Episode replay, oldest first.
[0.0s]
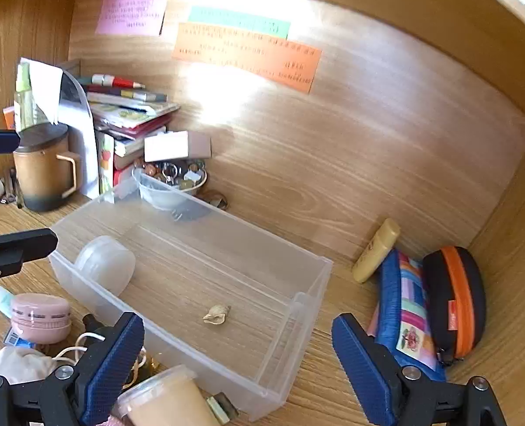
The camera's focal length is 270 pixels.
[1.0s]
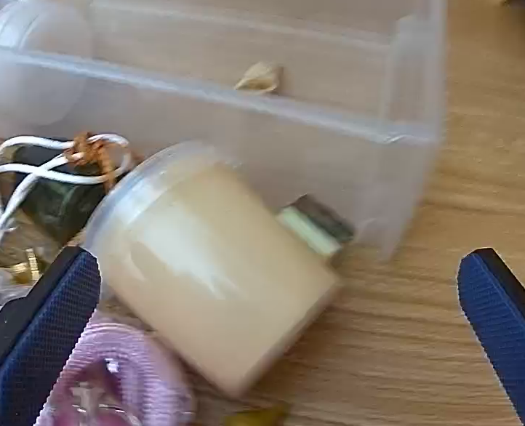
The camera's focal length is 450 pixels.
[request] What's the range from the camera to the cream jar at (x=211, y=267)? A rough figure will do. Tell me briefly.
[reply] The camera is 125mm from the cream jar at (x=211, y=267).
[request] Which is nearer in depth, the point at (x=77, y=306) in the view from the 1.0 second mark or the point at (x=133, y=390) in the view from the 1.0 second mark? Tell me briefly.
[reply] The point at (x=77, y=306) in the view from the 1.0 second mark is closest.
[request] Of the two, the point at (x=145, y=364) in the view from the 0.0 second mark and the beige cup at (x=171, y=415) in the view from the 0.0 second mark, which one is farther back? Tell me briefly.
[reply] It's the point at (x=145, y=364) in the view from the 0.0 second mark.
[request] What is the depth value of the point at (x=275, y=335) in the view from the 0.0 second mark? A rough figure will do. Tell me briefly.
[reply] 271mm.
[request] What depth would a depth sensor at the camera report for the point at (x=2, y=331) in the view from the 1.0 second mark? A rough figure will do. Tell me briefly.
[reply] Around 75mm.
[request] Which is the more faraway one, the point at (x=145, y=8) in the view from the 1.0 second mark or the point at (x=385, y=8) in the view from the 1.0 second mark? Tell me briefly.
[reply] The point at (x=145, y=8) in the view from the 1.0 second mark is further.
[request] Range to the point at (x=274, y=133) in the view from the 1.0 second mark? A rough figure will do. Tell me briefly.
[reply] The depth is 144mm.
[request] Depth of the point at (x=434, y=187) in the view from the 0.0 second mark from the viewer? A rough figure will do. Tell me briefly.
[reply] Depth: 324mm.
